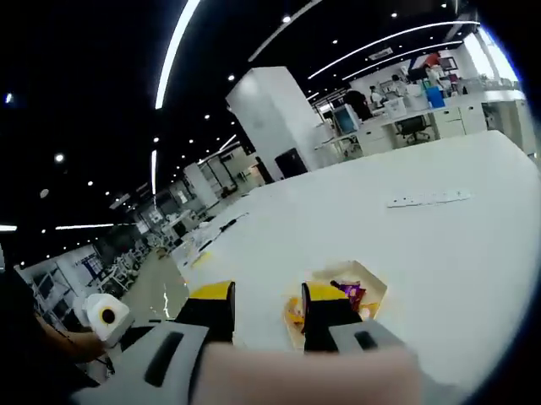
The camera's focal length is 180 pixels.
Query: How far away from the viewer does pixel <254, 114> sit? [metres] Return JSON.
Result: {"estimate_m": 3.08}
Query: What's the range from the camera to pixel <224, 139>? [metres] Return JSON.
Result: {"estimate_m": 5.46}
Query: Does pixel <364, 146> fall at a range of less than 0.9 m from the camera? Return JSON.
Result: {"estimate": false}
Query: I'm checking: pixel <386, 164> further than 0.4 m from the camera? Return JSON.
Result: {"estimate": true}
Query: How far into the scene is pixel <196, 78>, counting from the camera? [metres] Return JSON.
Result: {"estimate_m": 2.32}
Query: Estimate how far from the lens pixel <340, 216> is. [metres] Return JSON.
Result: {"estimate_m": 0.61}
